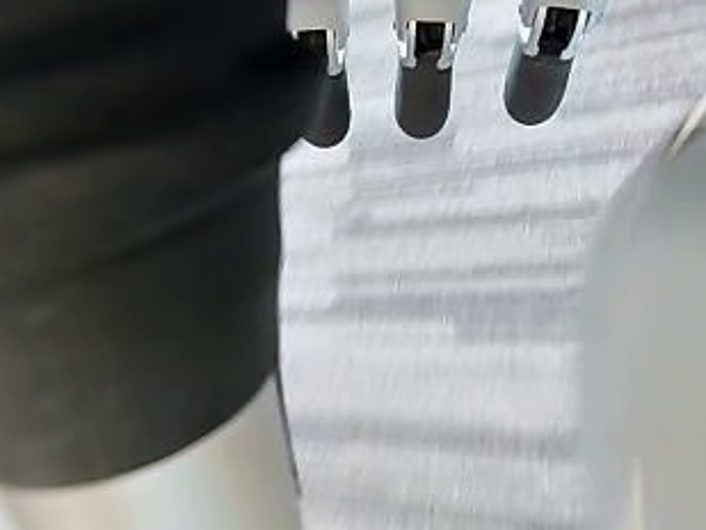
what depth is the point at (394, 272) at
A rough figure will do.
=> ~68 centimeters
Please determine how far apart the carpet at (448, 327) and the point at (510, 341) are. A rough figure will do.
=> ~6 centimeters
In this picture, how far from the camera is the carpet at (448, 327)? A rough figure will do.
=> ~66 centimeters
